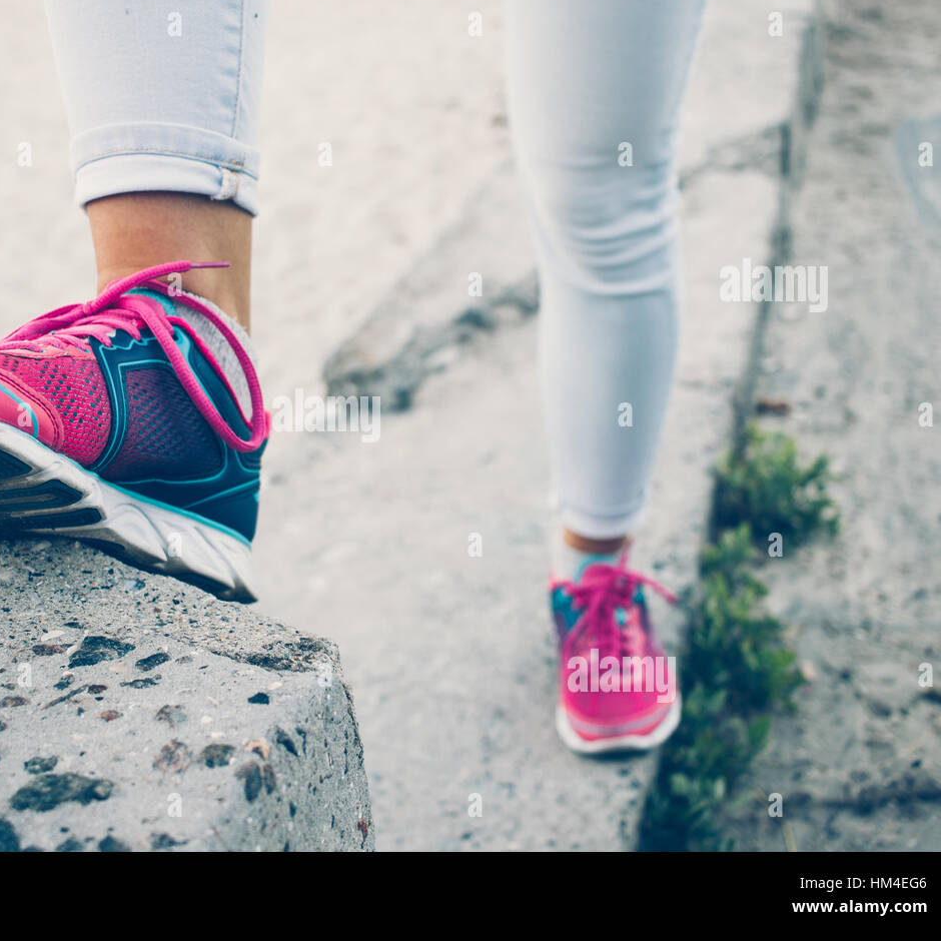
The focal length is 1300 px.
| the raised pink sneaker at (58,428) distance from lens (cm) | 63 |
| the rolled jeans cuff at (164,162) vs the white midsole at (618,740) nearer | rolled jeans cuff |
